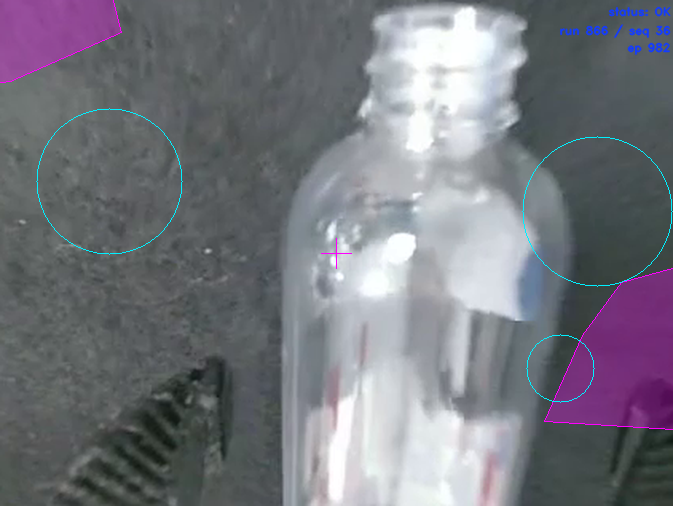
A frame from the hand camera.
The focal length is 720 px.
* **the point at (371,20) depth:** 11.5 cm.
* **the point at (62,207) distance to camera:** 13.2 cm.
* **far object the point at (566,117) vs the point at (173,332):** The point at (173,332).
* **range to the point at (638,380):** 13.9 cm.
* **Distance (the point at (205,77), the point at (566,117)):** 5.9 cm.
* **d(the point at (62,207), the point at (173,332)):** 3.2 cm.
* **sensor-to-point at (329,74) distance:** 11.9 cm.
